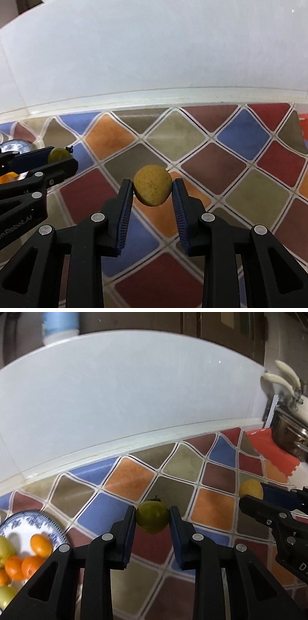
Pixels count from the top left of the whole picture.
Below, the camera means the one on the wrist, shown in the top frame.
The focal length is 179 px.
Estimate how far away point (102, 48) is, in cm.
23.8
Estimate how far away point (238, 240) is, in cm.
6.4
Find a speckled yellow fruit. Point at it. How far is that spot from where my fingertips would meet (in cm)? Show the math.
Where the fingertips would meet: pixel (154, 184), depth ≈ 12.9 cm
Speckled yellow fruit: pixel (152, 189), depth ≈ 11.1 cm
Ahead = object depth - fingertip depth = 11.1 - 12.9 = -1.8 cm
Right of the fingertips ≈ -0.1 cm
Down from the fingertips ≈ -0.2 cm
Straight-line distance = √(ahead² + right² + down²) = √((-1.8)² + (-0.1)² + (-0.2)²) = 1.8 cm
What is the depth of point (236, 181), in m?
0.20
